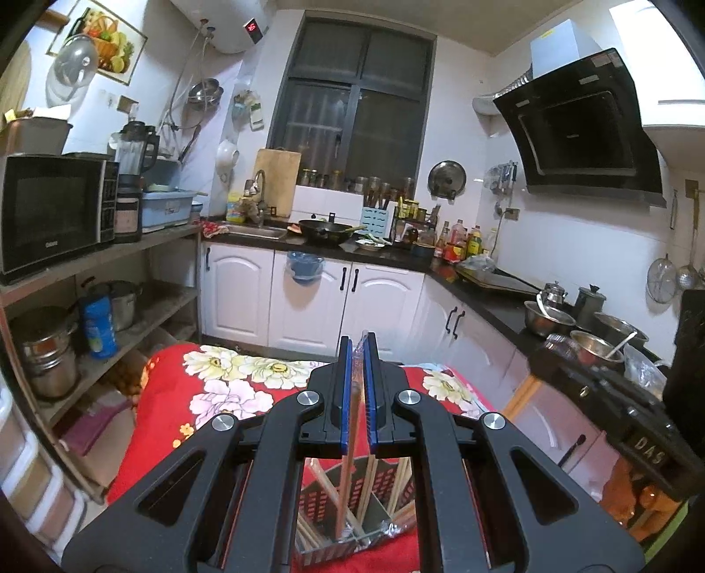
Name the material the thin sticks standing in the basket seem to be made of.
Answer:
Wood or bamboo
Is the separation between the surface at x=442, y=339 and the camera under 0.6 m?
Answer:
No.
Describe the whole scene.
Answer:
This is a kitchen with white cabinets, a dark countertop and a large window above it. Shelves on the left hold a microwave, a blender and pots, while a black range hood hangs on the right. In front, gripper jaws point at a basket of sticks on a cloth with a floral pattern.
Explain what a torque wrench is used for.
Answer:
A torque wrench is used to tighten a bolt or nut to a set amount of torque.
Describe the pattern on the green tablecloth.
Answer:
The cloth is red, with large flowers.
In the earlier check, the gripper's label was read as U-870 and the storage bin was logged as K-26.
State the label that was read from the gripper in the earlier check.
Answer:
The gripper's label was read as U-870.
